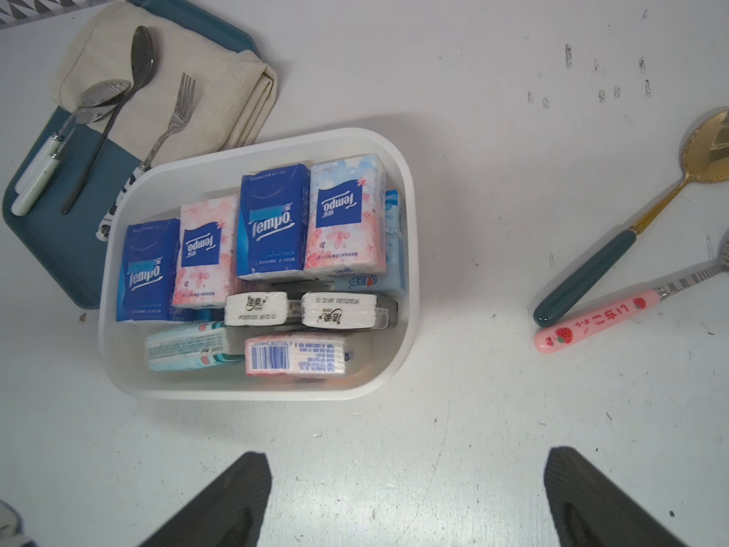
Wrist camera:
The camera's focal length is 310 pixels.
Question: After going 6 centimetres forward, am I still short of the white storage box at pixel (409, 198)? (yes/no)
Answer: yes

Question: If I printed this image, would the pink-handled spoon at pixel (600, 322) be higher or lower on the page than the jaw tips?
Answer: higher

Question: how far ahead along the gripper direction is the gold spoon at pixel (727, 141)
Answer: approx. 16.2 centimetres

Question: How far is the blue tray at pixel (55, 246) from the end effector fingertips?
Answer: approx. 44.8 centimetres

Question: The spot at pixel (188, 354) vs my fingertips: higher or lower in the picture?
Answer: higher

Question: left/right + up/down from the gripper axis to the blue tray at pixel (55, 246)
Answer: 36.7 centimetres left, then 3.0 centimetres down

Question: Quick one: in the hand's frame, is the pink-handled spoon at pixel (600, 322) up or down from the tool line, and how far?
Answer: 2.7 centimetres down

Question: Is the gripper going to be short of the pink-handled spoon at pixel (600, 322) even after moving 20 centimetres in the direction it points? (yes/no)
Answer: no

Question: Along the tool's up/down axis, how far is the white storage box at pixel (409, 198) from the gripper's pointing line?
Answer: 4.6 centimetres up

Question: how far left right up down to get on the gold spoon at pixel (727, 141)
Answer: 22.5 centimetres right, then 7.6 centimetres up

